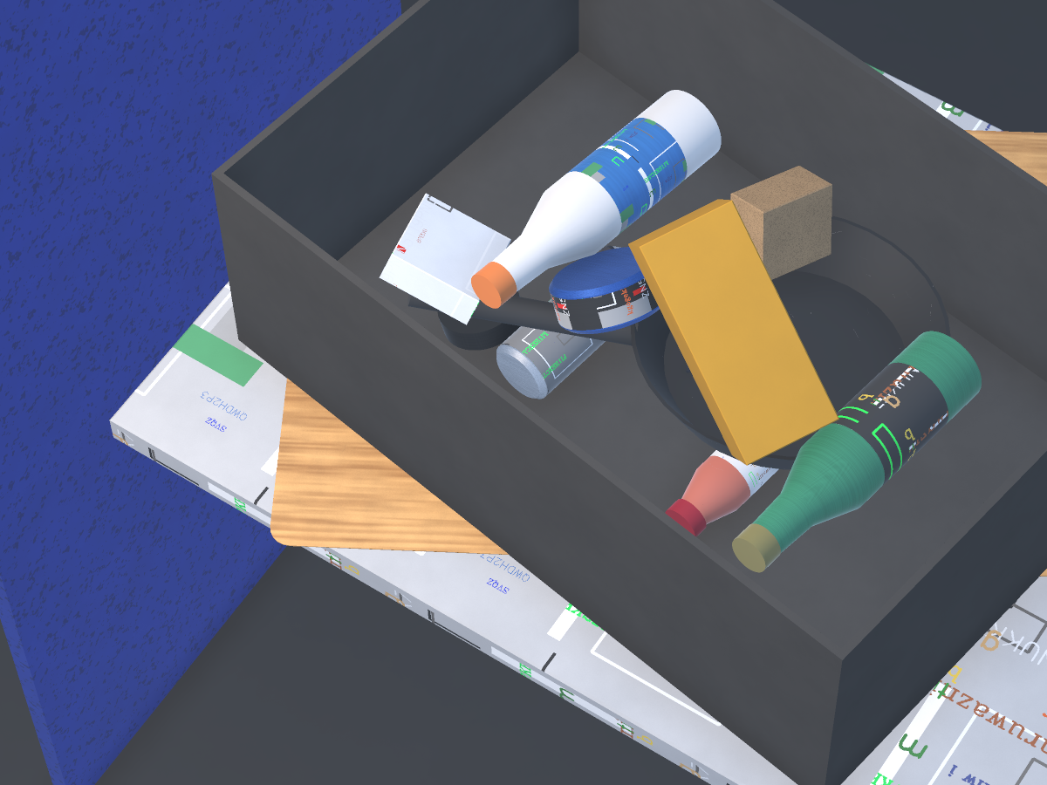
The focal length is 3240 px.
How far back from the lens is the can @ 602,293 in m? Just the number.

2.35

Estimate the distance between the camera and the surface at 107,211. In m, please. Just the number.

2.76

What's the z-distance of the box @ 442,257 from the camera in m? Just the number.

2.39

